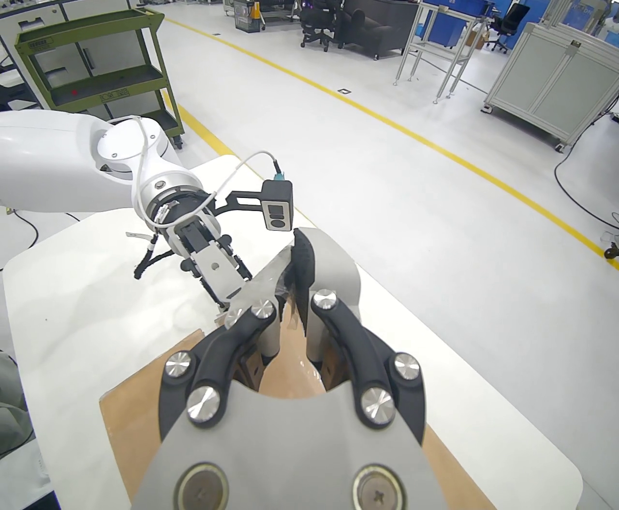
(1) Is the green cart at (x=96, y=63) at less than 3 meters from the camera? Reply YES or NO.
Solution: YES
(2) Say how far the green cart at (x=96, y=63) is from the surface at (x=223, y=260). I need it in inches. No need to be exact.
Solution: Looks like 72 inches.
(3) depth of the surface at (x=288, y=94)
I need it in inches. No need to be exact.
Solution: That's 92 inches.
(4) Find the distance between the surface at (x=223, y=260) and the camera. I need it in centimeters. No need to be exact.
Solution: That's 17 centimeters.
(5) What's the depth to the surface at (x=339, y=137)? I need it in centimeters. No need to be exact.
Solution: Roughly 194 centimeters.
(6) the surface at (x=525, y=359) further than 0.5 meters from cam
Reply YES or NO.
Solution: YES
